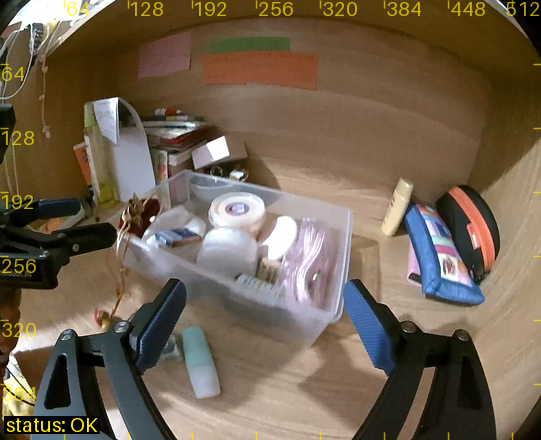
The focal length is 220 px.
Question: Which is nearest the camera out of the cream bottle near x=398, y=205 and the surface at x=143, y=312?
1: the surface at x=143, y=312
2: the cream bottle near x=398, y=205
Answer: 1

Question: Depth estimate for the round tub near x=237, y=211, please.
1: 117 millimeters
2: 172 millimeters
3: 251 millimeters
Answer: 3

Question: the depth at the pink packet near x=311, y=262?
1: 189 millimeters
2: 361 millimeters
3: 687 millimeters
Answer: 1

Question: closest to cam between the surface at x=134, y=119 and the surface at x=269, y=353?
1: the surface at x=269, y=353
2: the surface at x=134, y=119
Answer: 1

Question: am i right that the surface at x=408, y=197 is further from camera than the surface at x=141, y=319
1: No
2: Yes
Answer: 2

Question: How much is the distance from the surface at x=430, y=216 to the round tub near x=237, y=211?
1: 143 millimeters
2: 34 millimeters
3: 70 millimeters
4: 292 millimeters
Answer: 4

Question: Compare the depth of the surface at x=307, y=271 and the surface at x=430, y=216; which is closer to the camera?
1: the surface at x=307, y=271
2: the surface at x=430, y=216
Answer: 1

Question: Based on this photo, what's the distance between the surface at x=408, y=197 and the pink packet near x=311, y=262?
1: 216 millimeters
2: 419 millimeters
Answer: 1

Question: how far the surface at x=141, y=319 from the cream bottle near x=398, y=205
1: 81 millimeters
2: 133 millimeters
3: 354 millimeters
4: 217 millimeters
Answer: 3

